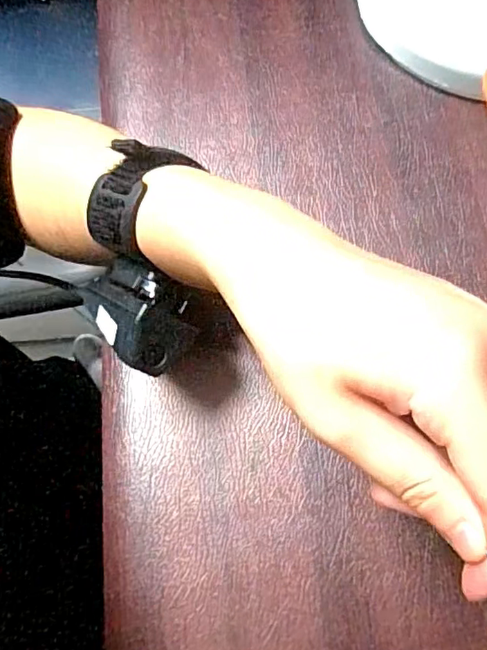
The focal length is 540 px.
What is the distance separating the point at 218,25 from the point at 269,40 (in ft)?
0.136

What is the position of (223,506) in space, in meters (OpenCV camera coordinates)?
(-0.009, 0.093, 0.289)

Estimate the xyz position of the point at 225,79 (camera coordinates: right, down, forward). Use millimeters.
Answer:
(-12, -173, 377)

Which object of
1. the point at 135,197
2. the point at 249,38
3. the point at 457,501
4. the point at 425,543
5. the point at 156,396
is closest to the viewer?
the point at 457,501

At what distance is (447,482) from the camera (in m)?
0.158

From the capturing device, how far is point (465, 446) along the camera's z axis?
0.143 meters

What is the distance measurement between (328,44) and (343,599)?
0.351 meters

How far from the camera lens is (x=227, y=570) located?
27.9cm

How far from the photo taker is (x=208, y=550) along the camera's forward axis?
0.283 meters

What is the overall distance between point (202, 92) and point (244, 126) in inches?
1.71

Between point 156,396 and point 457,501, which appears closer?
point 457,501

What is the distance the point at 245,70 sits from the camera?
0.376 m

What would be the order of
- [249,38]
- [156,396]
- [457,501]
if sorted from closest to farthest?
1. [457,501]
2. [156,396]
3. [249,38]

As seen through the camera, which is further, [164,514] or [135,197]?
[164,514]

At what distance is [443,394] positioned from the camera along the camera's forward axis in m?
0.144

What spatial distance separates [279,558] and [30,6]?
0.577 meters

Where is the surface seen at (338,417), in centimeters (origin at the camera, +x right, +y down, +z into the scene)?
(2.9, 2.8, 16.5)

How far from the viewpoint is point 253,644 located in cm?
26.7

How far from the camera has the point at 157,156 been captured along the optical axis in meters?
0.244

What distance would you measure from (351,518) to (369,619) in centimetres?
4.5

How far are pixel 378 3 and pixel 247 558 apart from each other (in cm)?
36.8

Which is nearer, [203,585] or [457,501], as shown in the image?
[457,501]

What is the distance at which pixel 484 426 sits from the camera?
14.0 cm
